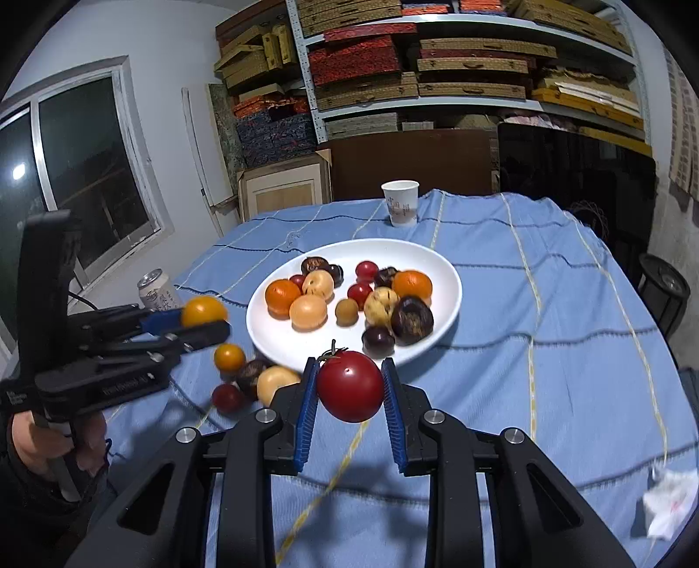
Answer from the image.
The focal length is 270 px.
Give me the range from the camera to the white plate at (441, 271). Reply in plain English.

I'd estimate 32.4 centimetres.

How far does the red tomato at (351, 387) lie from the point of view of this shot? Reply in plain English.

Estimated at 10.1 centimetres.

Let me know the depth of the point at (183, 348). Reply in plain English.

Its depth is about 13.9 centimetres.

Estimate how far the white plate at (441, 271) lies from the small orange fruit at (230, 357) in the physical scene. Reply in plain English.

Just about 26.9 centimetres.

